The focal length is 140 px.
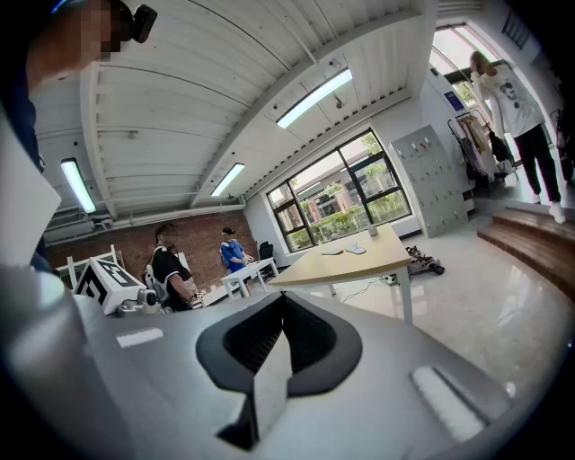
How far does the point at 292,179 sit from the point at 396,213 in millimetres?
2799

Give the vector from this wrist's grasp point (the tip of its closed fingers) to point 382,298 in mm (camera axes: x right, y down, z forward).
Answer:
(1037, 739, 1058)

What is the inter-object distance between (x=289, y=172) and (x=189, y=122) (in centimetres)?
254.7

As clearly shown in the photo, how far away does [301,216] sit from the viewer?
3.734m

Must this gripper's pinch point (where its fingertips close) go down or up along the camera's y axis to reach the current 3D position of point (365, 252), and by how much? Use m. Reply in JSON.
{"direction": "down", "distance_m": 0.132}

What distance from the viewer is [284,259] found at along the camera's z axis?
13.450 feet

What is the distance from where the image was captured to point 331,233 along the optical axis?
11.369 feet

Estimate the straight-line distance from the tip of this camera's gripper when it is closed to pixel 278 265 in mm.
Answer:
4372

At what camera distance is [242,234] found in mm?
4302

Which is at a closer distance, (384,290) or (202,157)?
(384,290)

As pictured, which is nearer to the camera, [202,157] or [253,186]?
[202,157]

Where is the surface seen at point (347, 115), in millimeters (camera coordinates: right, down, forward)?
(1259, -2265, 2199)

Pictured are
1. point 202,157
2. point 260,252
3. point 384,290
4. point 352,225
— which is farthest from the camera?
point 260,252

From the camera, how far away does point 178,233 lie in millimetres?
2862

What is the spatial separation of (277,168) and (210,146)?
189.7cm

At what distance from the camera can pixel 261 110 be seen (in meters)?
1.371

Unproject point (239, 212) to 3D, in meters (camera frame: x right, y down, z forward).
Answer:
(-1.605, -0.429, 4.480)

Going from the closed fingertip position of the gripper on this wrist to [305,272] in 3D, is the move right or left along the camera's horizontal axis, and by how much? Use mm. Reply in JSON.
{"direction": "right", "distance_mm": 152}

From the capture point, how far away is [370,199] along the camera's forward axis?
275.5 centimetres

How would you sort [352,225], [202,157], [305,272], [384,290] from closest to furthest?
[305,272] < [384,290] < [202,157] < [352,225]

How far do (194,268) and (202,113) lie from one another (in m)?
3.224

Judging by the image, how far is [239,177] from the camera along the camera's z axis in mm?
3171

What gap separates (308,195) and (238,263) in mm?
2477

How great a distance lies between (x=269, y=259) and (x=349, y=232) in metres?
2.089

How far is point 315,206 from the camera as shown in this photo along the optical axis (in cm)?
357.5

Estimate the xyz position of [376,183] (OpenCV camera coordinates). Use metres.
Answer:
(2.021, -0.921, 2.620)

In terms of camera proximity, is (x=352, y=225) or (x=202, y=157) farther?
(x=352, y=225)
